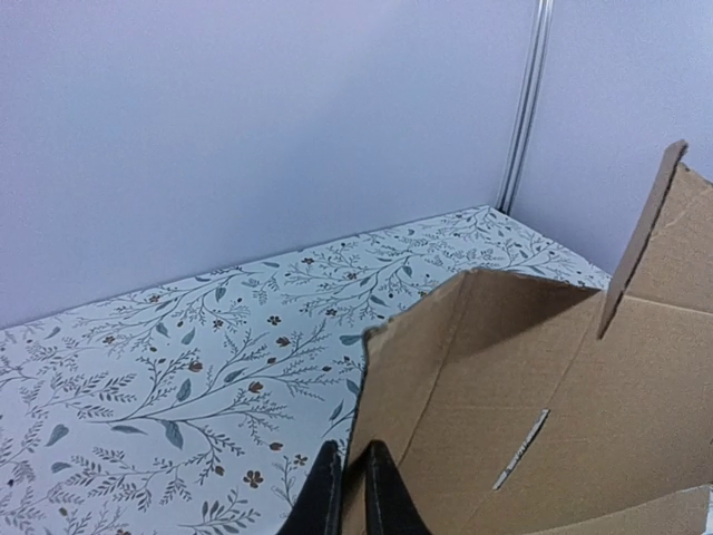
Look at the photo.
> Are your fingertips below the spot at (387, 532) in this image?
No.
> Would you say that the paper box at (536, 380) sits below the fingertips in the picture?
No.
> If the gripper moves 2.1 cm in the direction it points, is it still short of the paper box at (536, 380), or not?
yes
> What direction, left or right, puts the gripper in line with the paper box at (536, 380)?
The paper box at (536, 380)? right.
